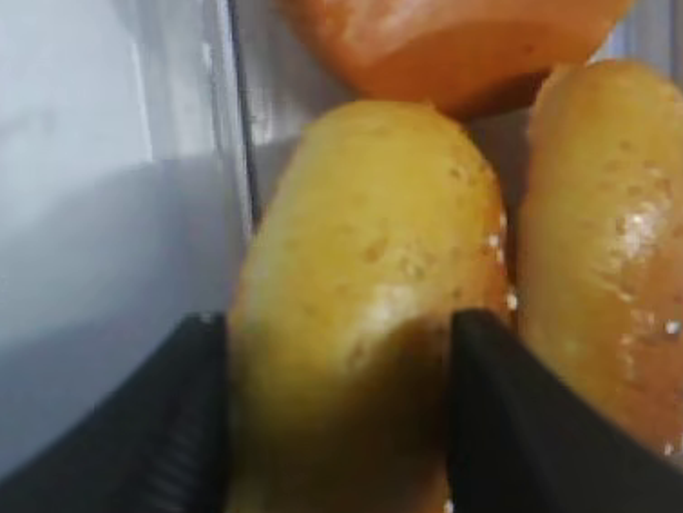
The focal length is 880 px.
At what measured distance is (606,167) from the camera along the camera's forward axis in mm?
144

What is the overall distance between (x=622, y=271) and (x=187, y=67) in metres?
0.087

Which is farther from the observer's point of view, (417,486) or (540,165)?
(540,165)

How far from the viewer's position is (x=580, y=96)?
5.99 inches

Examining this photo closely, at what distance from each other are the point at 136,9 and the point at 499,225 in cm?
7.8

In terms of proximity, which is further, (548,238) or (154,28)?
(154,28)

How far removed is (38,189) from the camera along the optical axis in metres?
0.160

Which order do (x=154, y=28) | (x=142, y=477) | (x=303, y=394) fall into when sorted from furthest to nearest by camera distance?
1. (x=154, y=28)
2. (x=303, y=394)
3. (x=142, y=477)

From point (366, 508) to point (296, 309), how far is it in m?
0.028

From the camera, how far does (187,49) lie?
6.58 inches

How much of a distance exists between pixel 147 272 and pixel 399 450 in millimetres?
75

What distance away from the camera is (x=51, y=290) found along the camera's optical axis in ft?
0.542

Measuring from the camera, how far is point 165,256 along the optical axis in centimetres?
17.4

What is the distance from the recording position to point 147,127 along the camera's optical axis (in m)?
0.167

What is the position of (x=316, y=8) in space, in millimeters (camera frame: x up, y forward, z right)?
(43, 152, -4)

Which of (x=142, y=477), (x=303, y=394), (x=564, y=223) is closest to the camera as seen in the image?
(x=142, y=477)

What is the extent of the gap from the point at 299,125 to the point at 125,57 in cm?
3.7

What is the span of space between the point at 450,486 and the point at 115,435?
0.051 metres

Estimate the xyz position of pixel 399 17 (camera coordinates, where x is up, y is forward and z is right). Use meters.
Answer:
(0.043, 0.156, 0.010)

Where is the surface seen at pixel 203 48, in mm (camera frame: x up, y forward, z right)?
(40, 168, -26)

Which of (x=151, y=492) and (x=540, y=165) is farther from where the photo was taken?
(x=540, y=165)

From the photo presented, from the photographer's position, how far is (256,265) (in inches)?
4.68

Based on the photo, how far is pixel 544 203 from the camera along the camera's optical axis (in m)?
0.145
